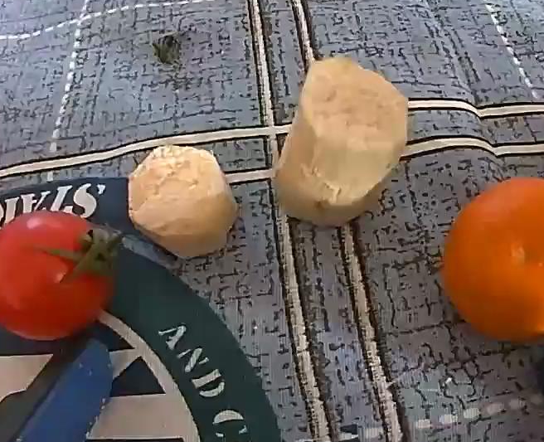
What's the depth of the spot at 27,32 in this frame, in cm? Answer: 18.2 centimetres
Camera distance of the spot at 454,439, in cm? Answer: 10.0 centimetres
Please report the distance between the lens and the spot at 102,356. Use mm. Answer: 110 millimetres
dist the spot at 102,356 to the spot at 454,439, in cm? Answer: 8.0 centimetres
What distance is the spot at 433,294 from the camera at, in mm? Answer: 116 millimetres
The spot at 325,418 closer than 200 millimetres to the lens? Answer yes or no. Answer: yes
